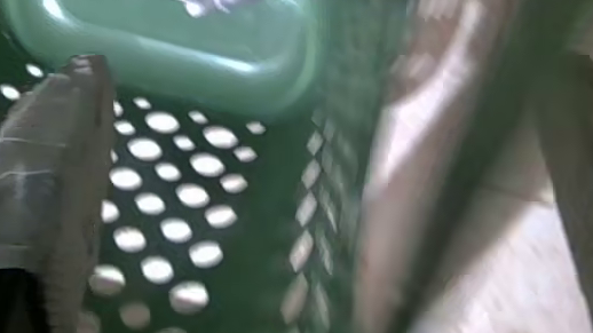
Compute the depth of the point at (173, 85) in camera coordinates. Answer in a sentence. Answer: In camera coordinates, the point at (173, 85) has a depth of 44.8 centimetres.
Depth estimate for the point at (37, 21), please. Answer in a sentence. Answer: The range from the camera to the point at (37, 21) is 44.6 centimetres.
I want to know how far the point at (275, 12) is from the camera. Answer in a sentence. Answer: From the lens, the point at (275, 12) is about 44.3 centimetres away.
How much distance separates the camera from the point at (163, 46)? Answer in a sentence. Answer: Relative to the camera, the point at (163, 46) sits at a depth of 45.2 centimetres.
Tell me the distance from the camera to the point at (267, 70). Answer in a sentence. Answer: Seen from the camera, the point at (267, 70) lies at a depth of 45.1 centimetres.
